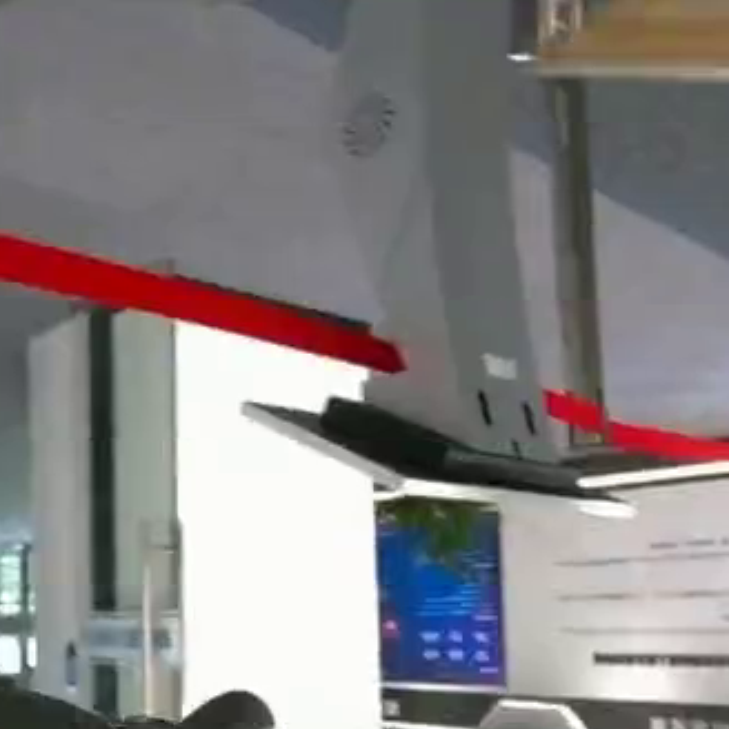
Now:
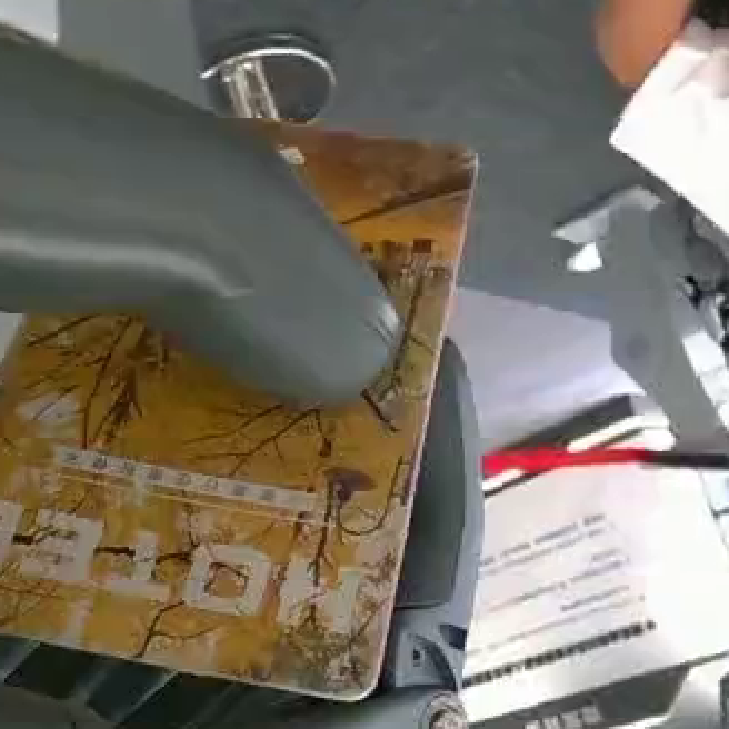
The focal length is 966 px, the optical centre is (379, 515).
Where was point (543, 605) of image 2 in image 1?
[706, 608]
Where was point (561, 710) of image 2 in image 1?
[692, 716]
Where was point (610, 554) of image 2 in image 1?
out of view
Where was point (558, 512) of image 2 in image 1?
out of view
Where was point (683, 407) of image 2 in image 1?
out of view
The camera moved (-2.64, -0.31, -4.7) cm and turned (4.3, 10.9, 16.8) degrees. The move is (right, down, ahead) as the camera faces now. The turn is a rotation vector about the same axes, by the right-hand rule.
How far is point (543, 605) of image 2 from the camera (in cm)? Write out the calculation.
Match in image 1: (706, 608)
Lens distortion: small
Corrected for the turn = (706, 608) rotated by (-4.3, -10.9, -16.8) degrees = (538, 606)
Shift in x = 538 − 543 = -5 px, too small to triangulate
Estimated depth ≈ 774.1 cm
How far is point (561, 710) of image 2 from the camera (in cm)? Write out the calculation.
Match in image 1: (692, 716)
Lens distortion: small
Corrected for the turn = (692, 716) rotated by (-4.3, -10.9, -16.8) degrees = (557, 710)
Shift in x = 557 − 561 = -4 px, too small to triangulate
Estimated depth ≈ 767.3 cm
